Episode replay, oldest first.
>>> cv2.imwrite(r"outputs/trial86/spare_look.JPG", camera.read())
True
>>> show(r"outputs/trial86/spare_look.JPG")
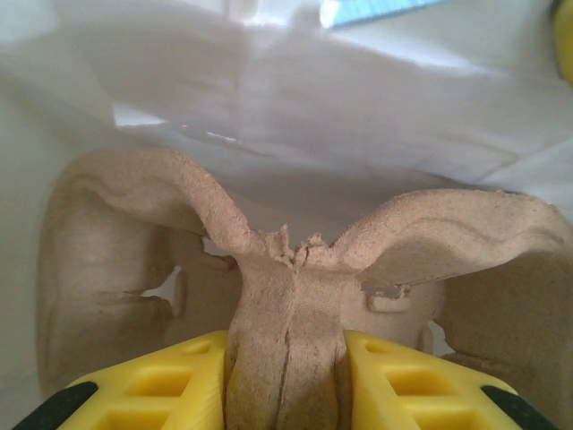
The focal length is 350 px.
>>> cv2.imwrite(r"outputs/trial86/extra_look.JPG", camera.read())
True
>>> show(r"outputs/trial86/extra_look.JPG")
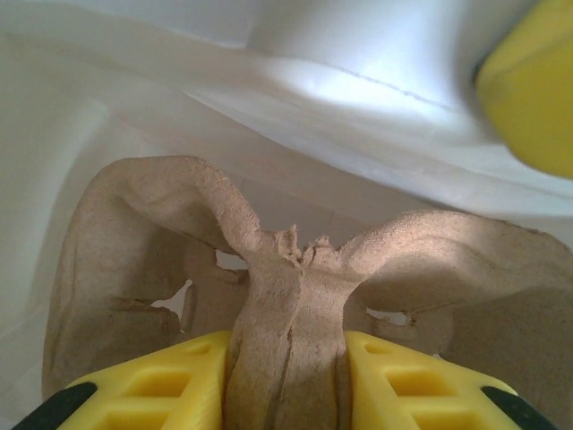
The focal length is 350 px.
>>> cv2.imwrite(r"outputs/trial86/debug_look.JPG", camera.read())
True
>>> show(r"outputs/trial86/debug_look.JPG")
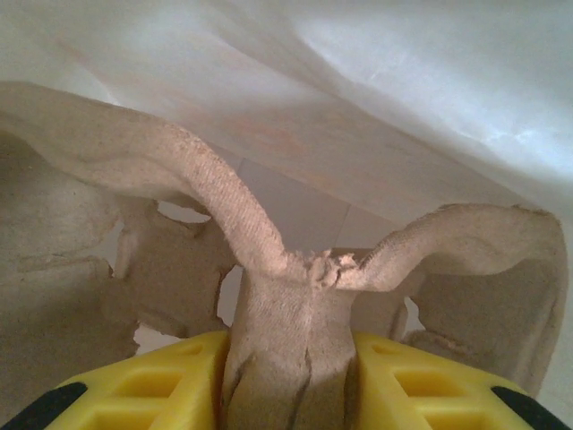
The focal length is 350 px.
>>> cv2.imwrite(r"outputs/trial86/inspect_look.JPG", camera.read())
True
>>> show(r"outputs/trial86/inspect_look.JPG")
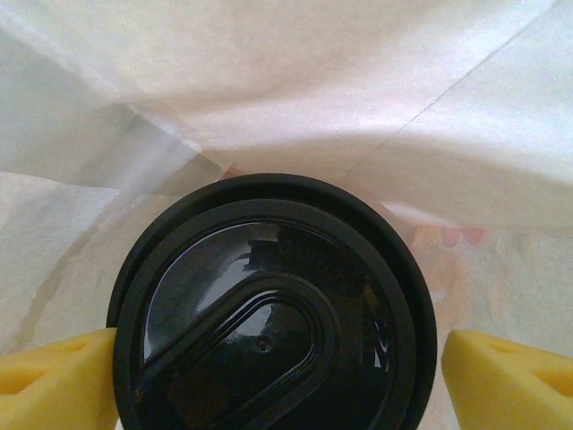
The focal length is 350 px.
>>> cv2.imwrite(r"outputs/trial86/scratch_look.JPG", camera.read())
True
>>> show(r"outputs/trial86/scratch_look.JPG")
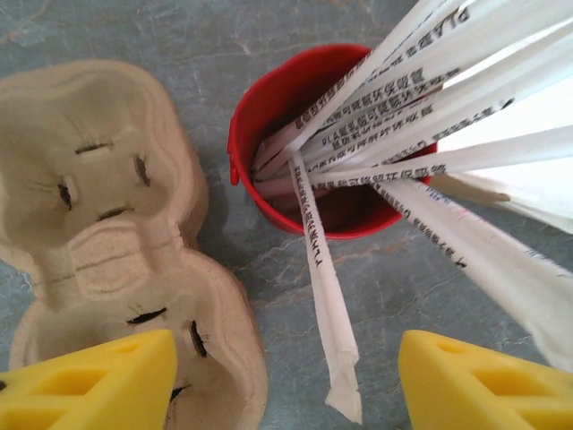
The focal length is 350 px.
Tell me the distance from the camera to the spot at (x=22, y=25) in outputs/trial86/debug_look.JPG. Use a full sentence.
Seen from the camera, the spot at (x=22, y=25) in outputs/trial86/debug_look.JPG lies at a depth of 18.5 cm.
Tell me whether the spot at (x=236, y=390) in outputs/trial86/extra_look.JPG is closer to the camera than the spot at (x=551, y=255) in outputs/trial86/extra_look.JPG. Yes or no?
yes
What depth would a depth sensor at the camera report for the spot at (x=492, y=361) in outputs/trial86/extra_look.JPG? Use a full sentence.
The camera is separated from the spot at (x=492, y=361) in outputs/trial86/extra_look.JPG by 11.7 cm.
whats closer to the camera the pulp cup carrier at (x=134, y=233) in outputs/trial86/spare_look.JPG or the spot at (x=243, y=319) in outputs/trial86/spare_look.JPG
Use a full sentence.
Of the two, the pulp cup carrier at (x=134, y=233) in outputs/trial86/spare_look.JPG and the spot at (x=243, y=319) in outputs/trial86/spare_look.JPG, the one nearest the camera is the spot at (x=243, y=319) in outputs/trial86/spare_look.JPG.
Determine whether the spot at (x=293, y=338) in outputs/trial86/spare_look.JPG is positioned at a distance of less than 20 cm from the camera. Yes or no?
yes
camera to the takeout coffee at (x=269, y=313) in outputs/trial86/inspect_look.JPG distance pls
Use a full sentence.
The distance between the lens and the takeout coffee at (x=269, y=313) in outputs/trial86/inspect_look.JPG is 8.4 cm.
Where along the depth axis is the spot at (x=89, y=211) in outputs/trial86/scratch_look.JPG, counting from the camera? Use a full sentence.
Along the camera's viewing axis, the spot at (x=89, y=211) in outputs/trial86/scratch_look.JPG is 20.8 cm out.
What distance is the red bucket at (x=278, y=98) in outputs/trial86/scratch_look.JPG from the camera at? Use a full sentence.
From the look of it, the red bucket at (x=278, y=98) in outputs/trial86/scratch_look.JPG is 19.2 cm from the camera.
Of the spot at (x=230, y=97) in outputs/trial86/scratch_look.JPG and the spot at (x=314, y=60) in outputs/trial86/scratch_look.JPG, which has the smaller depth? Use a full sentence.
Of the spot at (x=230, y=97) in outputs/trial86/scratch_look.JPG and the spot at (x=314, y=60) in outputs/trial86/scratch_look.JPG, the shallower in depth is the spot at (x=314, y=60) in outputs/trial86/scratch_look.JPG.
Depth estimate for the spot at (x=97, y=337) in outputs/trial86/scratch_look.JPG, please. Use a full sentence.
In camera coordinates, the spot at (x=97, y=337) in outputs/trial86/scratch_look.JPG has a depth of 18.9 cm.
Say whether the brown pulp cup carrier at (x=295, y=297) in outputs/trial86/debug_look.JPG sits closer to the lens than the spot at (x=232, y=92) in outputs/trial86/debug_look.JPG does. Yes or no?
yes
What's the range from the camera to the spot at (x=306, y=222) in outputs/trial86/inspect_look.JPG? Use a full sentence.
The spot at (x=306, y=222) in outputs/trial86/inspect_look.JPG appears at a camera distance of 8.7 cm.
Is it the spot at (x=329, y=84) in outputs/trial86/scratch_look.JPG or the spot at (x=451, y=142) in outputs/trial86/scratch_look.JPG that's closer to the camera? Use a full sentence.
Of the spot at (x=329, y=84) in outputs/trial86/scratch_look.JPG and the spot at (x=451, y=142) in outputs/trial86/scratch_look.JPG, the shallower in depth is the spot at (x=329, y=84) in outputs/trial86/scratch_look.JPG.
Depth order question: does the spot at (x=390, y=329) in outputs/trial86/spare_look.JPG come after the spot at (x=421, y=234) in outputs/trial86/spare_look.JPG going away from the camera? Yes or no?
yes
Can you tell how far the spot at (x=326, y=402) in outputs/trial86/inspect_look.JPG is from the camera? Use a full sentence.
The distance from the camera to the spot at (x=326, y=402) in outputs/trial86/inspect_look.JPG is 8.3 cm.
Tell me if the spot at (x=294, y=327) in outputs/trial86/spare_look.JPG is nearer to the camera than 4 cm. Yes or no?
no
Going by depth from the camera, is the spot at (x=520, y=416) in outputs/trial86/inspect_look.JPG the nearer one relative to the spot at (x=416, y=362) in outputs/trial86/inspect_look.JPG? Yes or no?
yes
